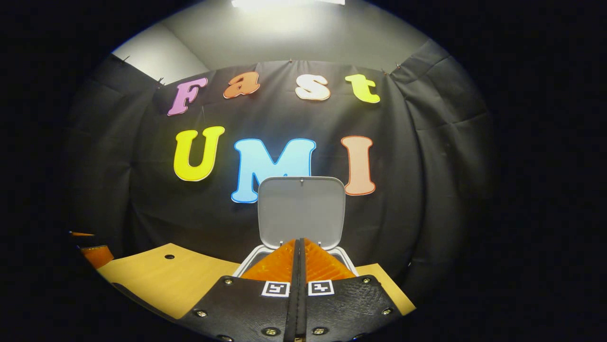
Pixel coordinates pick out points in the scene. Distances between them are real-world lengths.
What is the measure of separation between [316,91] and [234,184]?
624mm

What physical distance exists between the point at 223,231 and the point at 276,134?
0.531 meters

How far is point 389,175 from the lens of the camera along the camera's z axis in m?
0.615

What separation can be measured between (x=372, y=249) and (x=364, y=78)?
1.062 metres

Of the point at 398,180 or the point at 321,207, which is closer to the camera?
the point at 321,207

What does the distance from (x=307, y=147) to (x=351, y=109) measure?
1.050 feet

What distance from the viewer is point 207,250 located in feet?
1.782

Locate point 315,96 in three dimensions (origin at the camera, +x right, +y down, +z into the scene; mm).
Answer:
(68, -435, 645)

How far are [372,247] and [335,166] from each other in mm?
473

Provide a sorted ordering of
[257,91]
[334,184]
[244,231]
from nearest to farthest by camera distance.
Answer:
1. [334,184]
2. [244,231]
3. [257,91]

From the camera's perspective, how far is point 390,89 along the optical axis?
0.652m

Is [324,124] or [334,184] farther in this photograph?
[324,124]

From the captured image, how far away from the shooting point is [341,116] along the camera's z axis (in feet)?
2.075

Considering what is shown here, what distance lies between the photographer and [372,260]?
0.570 meters

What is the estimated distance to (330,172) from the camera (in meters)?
0.609

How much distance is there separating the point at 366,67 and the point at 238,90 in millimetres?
829

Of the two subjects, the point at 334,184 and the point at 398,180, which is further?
the point at 398,180

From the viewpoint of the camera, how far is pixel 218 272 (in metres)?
0.425

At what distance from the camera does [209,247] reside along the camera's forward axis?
545 mm

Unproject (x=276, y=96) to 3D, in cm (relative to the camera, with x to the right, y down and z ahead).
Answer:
(-11.9, -42.9, 63.6)

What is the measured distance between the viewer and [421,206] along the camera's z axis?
562mm

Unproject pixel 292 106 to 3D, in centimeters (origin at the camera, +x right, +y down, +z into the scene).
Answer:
(-4.1, -36.0, 63.3)

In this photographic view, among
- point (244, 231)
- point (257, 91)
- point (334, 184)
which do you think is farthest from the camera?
point (257, 91)
